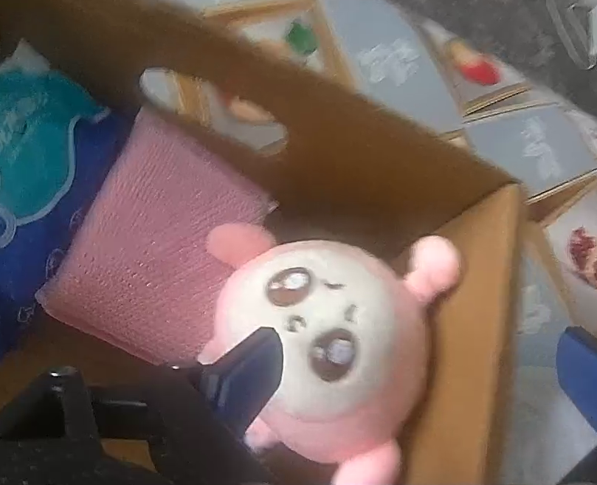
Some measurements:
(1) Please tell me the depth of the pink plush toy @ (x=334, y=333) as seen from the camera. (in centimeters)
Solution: 21.6
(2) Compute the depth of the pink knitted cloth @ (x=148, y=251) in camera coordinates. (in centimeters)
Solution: 25.6
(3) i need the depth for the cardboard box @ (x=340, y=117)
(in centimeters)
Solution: 25.1
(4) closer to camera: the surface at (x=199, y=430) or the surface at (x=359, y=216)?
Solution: surface at (x=199, y=430)
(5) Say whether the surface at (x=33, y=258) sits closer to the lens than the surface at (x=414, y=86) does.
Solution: yes
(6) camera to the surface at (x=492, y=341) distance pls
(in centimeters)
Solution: 21.0
